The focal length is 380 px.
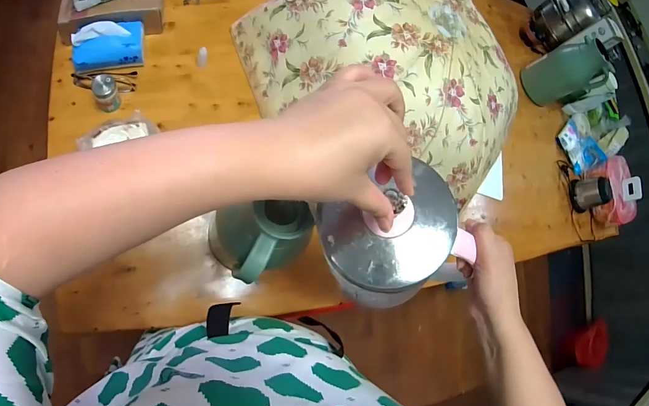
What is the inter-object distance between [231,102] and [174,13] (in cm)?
27.9

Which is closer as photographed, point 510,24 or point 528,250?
point 528,250

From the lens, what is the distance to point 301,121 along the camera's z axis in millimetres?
244

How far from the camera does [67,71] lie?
2.057 feet

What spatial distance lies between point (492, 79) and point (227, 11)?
60.0 cm

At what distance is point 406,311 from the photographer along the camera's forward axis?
1.606 metres

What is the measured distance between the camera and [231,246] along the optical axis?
18.68 inches

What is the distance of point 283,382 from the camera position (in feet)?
0.976

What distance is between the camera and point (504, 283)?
0.367m

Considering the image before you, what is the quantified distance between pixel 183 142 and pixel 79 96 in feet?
2.020

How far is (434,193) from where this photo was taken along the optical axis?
1.197 ft

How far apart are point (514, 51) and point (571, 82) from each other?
0.216 meters

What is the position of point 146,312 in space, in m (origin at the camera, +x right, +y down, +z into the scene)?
(-0.318, 0.195, 0.612)

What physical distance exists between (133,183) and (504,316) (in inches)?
14.28

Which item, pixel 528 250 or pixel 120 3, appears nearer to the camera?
pixel 120 3

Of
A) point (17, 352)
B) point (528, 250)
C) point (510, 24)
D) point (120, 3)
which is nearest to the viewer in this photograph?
point (17, 352)

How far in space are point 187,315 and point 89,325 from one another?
187 mm

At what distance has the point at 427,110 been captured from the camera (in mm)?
652

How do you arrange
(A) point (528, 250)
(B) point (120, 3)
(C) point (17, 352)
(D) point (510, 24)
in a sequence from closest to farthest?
(C) point (17, 352) → (B) point (120, 3) → (A) point (528, 250) → (D) point (510, 24)

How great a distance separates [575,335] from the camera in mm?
1952

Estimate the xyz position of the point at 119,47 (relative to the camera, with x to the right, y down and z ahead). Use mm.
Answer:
(-379, -313, 615)

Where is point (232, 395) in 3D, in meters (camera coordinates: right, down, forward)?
(-0.062, 0.133, 0.236)

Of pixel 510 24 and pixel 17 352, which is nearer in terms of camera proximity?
pixel 17 352
